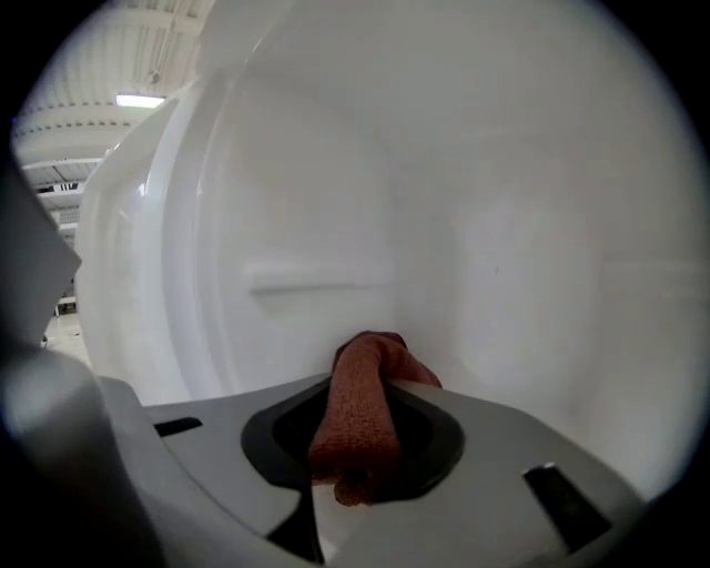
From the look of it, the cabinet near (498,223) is 0.11 metres from the camera.
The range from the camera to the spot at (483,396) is 0.12 metres.
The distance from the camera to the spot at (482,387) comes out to 0.12 metres.
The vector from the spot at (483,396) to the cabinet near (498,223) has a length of 0.16 metres.
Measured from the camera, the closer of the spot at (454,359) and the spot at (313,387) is the spot at (313,387).
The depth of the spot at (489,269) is 0.12 metres.
